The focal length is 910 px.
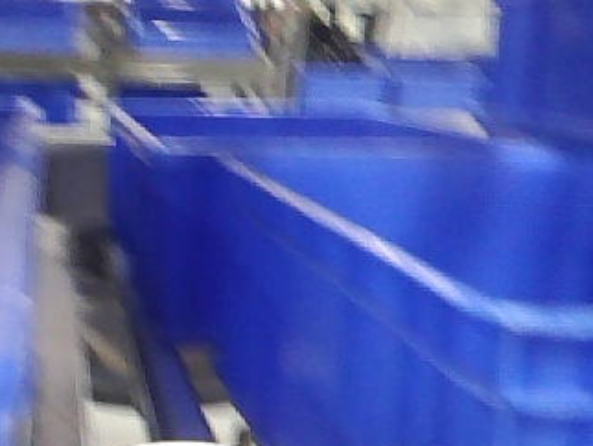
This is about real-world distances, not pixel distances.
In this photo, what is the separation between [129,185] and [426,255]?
0.855 feet

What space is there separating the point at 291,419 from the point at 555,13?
750mm

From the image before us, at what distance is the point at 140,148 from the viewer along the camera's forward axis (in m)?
0.718

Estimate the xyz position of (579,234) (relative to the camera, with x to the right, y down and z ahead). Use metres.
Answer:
(0.225, 0.010, 0.770)

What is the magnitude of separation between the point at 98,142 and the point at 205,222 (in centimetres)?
50.2

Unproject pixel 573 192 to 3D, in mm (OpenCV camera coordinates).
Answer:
(218, -24, 763)

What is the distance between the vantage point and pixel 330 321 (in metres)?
0.438

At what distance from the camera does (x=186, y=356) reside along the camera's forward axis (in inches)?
26.96

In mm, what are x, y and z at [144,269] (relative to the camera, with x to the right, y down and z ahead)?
(-127, 39, 748)

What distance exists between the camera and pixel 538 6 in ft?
3.698

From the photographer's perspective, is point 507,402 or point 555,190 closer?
point 507,402

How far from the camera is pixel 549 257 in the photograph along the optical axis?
2.518 feet

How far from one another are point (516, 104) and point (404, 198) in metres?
0.494

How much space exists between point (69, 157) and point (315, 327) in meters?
0.761

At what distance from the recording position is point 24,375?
0.220 metres

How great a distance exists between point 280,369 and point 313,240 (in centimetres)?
9.8

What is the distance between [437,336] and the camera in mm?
336

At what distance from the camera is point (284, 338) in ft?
1.676

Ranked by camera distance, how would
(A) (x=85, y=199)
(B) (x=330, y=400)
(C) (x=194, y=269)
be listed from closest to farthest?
(B) (x=330, y=400) < (C) (x=194, y=269) < (A) (x=85, y=199)

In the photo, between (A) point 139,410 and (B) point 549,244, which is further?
(B) point 549,244

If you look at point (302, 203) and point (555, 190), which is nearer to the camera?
point (302, 203)

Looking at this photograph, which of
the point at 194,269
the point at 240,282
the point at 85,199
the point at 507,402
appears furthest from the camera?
the point at 85,199

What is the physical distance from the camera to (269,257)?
0.532m
